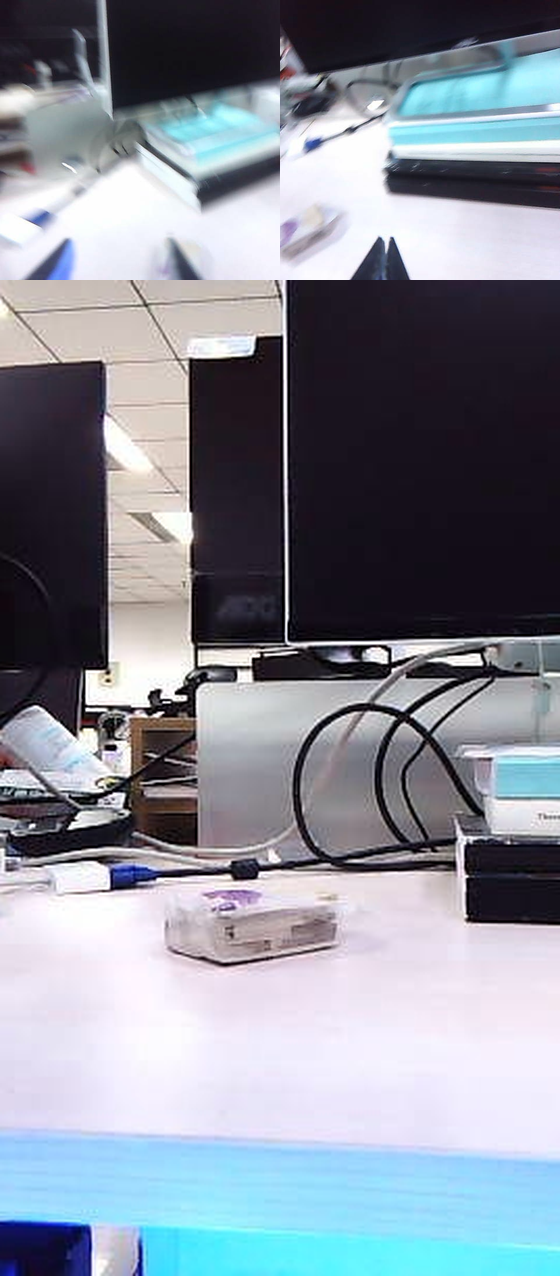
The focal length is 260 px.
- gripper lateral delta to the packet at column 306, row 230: left: 150 millimeters
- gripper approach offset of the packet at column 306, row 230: 198 millimeters
